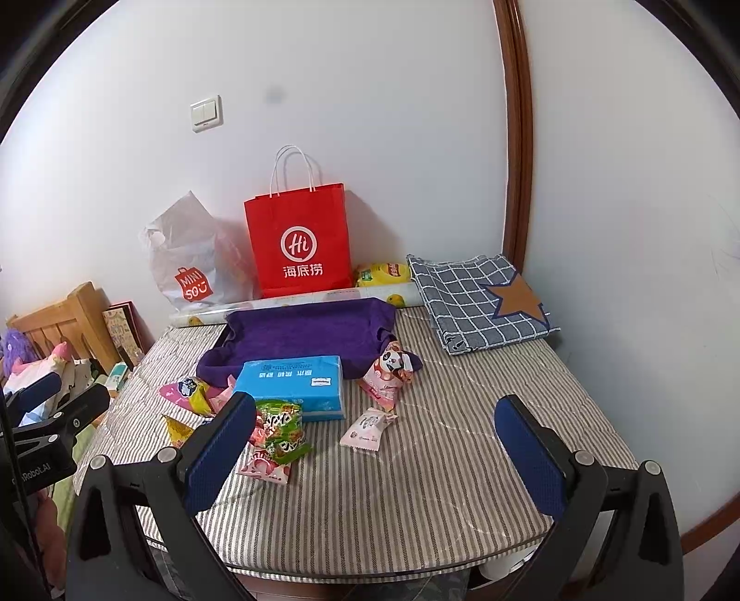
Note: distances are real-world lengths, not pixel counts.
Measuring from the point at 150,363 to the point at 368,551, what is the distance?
0.588 m

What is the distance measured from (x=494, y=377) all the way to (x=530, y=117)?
64.3cm

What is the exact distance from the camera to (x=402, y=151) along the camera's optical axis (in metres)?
0.616

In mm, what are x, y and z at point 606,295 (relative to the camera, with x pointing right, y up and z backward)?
(450, 38, -423)

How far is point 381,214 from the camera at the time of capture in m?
0.701

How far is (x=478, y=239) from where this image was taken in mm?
758

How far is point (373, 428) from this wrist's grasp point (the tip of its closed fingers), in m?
0.234

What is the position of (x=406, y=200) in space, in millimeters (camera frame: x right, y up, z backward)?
(77, 292, -687)

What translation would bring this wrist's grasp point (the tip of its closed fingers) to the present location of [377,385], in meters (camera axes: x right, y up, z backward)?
(0.001, -0.065, -0.273)

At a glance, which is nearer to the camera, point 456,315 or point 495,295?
point 456,315

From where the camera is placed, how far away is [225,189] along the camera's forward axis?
611 millimetres

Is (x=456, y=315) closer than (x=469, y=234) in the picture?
Yes

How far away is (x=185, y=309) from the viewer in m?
0.615

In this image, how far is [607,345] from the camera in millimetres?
427

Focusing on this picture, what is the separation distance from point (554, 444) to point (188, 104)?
0.888 metres

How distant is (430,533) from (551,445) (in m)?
0.254

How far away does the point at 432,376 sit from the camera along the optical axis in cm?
44.8

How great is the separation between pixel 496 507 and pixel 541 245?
626mm

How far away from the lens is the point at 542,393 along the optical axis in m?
0.388

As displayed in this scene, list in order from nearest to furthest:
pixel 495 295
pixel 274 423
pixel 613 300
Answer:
pixel 274 423 < pixel 613 300 < pixel 495 295

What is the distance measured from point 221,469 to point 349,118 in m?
0.708

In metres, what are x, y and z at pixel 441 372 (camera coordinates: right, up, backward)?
(0.108, -0.095, -0.454)

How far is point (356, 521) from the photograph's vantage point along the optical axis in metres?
0.250

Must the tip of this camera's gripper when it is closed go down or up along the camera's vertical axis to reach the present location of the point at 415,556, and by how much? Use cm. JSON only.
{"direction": "down", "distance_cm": 21.1}

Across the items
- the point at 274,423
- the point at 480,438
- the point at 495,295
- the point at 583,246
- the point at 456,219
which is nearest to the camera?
the point at 274,423

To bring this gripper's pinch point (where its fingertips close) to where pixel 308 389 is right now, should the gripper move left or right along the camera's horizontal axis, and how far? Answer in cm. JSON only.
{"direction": "left", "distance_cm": 8.9}

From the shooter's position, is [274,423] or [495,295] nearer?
[274,423]
